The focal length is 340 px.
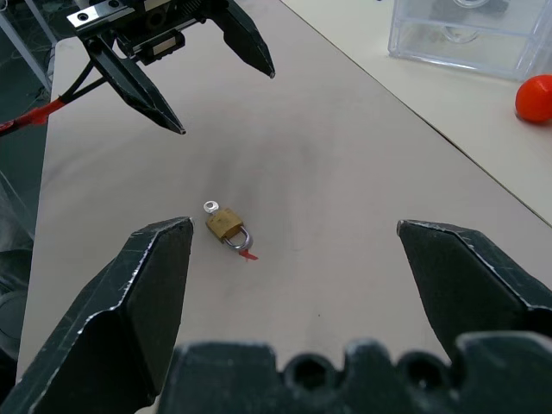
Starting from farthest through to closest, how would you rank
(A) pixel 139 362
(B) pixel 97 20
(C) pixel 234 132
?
(C) pixel 234 132
(B) pixel 97 20
(A) pixel 139 362

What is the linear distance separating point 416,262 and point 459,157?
10.36 inches

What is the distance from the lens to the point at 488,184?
290 mm

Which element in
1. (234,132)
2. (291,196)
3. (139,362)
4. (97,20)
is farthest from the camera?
(234,132)

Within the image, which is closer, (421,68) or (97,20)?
(97,20)

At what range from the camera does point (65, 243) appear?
11.12 inches

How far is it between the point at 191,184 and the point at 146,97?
0.12 meters

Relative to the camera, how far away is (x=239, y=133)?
357 mm

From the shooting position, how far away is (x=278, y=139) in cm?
34.6

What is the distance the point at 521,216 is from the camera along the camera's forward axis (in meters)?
0.27

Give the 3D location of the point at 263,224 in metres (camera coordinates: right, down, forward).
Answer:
(-0.007, 0.015, 0.277)

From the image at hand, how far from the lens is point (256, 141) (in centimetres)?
34.6

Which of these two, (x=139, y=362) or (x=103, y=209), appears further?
(x=103, y=209)

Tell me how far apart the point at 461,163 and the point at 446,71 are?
0.16 meters

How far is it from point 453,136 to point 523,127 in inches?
2.71

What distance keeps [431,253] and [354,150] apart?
0.838 ft

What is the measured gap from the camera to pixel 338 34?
0.49 metres

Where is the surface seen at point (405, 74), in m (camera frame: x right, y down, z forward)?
(0.159, -0.158, 0.406)

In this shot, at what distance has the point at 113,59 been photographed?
0.21 metres

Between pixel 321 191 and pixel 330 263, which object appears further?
pixel 321 191

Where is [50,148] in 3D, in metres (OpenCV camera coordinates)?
(-0.242, -0.063, 0.367)

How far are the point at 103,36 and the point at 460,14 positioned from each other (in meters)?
0.36

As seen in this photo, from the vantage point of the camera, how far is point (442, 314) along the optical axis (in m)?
0.08
